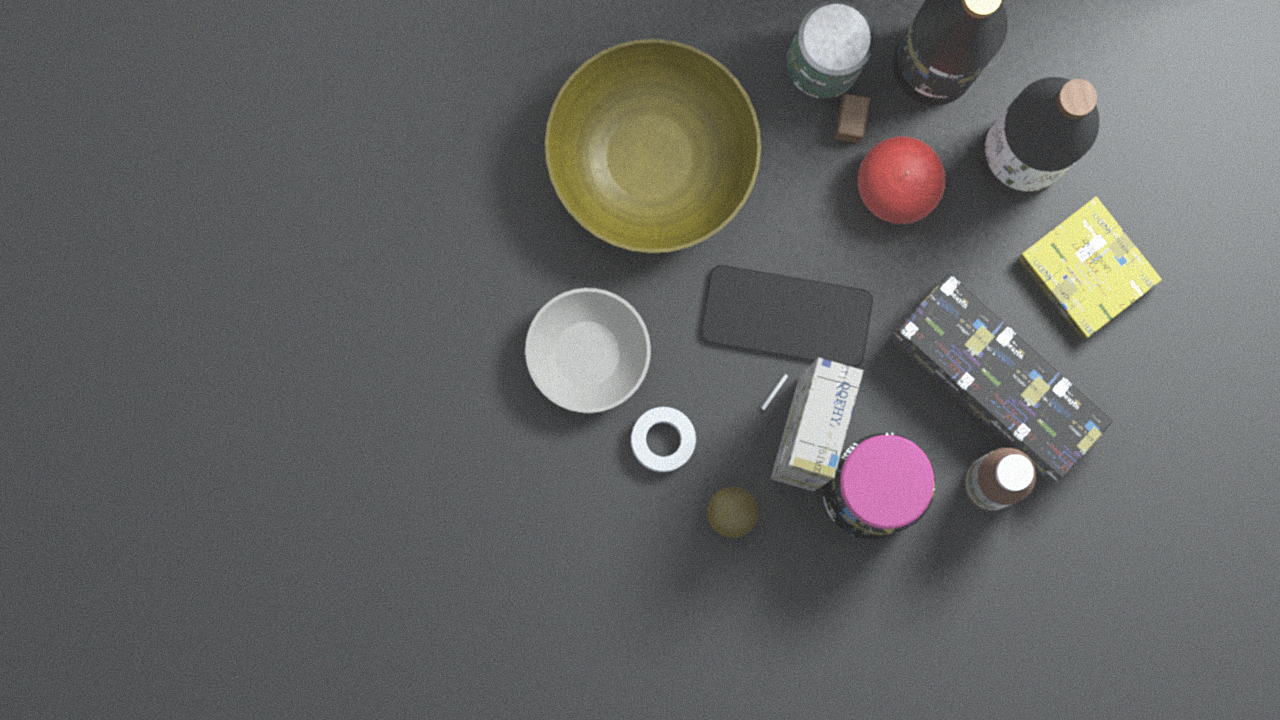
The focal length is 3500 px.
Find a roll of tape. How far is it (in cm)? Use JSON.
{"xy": [672, 420], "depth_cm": 309.4}
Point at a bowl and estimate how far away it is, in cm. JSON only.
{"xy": [653, 145], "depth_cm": 313.3}
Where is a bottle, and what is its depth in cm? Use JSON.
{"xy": [1040, 136], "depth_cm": 293.6}
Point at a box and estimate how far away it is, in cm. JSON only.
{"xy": [1089, 268], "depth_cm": 311.5}
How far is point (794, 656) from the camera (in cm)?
309.7
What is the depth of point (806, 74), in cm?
307.4
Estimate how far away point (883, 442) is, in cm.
299.0
